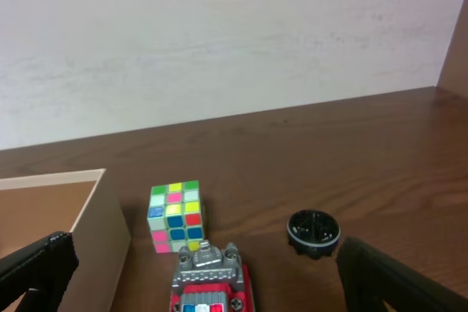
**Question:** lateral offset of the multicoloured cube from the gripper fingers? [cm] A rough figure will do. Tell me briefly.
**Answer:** Roughly 3 centimetres to the left for the multicoloured cube.

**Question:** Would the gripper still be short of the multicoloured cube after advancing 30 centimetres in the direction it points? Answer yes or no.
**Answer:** No.

